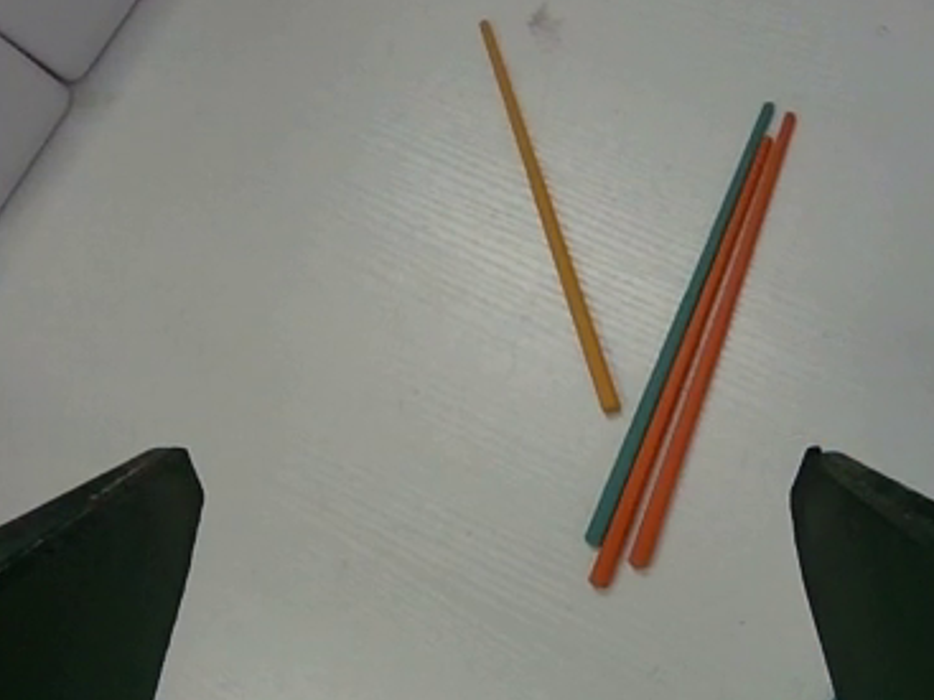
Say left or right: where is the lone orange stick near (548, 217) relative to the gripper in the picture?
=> right
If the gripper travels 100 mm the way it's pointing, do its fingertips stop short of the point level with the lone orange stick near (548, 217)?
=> Yes.
